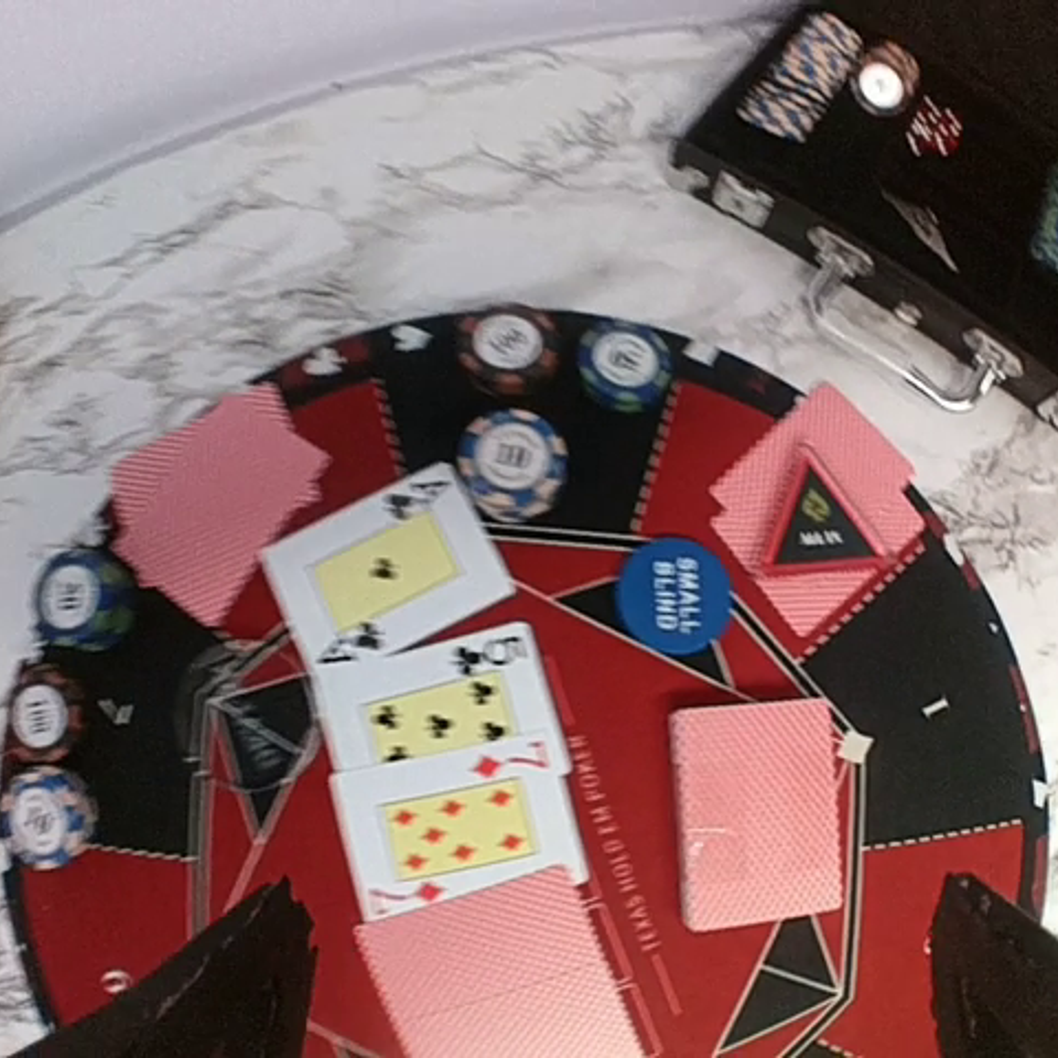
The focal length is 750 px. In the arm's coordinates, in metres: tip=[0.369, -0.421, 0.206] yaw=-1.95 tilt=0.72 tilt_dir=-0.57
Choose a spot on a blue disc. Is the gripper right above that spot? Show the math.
Blue disc: pixel (673, 585)
Going straight down, the gripper lands at: (540, 816)
Offset right in the image ≈ 0.054 m
Offset up in the image ≈ 0.092 m
Image right, in the arm's axes = (cos(yaw), sin(yaw)) = (cos(-1.95), sin(-1.95)) = (-0.370, -0.929)
Image up, in the arm's axes = (-sin(yaw), cos(yaw)) = (0.929, -0.370)
Move = offset right * image right + offset up * image up = 0.054 * (-0.370, -0.929) + 0.092 * (0.929, -0.370) = (0.065, -0.084) m
Goal = tip + move = (0.369, -0.421) + (0.065, -0.084) = (0.434, -0.505) m
Length of the move = sqrt(0.065^2 + (-0.084)^2) = 0.106 m
Lined up (within 0.02 m)? 0.106 >= 0.02, so no
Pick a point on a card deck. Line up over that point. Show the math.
Card deck: pixel (404, 563)
Going straight down, the gripper lands at: (540, 816)
Offset right in the image ≈ -0.056 m
Offset up in the image ≈ 0.099 m
Image right, in the arm's axes = (cos(yaw), sin(yaw)) = (cos(-1.95), sin(-1.95)) = (-0.370, -0.929)
Image up, in the arm's axes = (-sin(yaw), cos(yaw)) = (0.929, -0.370)
Move = offset right * image right + offset up * image up = -0.056 * (-0.370, -0.929) + 0.099 * (0.929, -0.370) = (0.113, 0.015) m
Goal = tip + move = (0.369, -0.421) + (0.113, 0.015) = (0.482, -0.406) m
Length of the move = sqrt(0.113^2 + 0.015^2) = 0.114 m
Lined up before moving (within 0.02 m)? 0.114 >= 0.02, so no
